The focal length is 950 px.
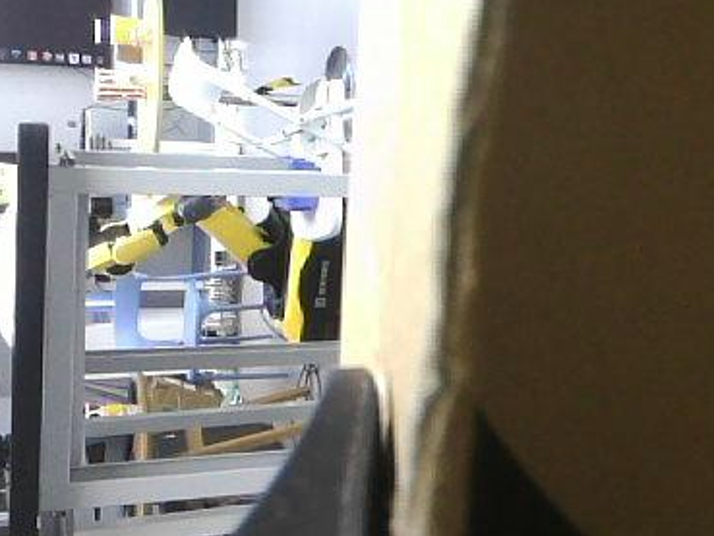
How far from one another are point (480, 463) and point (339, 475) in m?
0.013

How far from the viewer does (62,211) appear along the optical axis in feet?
7.892

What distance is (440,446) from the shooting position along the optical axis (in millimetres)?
94

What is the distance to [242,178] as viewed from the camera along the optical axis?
7.426ft

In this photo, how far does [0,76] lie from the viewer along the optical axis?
5149mm

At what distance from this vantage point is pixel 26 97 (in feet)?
17.076

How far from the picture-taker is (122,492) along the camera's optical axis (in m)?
2.543

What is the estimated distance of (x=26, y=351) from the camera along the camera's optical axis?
240.7 centimetres

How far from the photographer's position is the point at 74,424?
2528mm

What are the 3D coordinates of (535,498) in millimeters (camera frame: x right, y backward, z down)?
(16, -86, 20)

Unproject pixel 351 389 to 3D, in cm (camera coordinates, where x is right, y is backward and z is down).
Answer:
(-0.1, -10.9, 1.4)

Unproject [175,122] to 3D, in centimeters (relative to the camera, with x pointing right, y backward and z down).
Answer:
(-86.8, -455.3, -69.5)

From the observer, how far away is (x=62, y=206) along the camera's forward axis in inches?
94.62
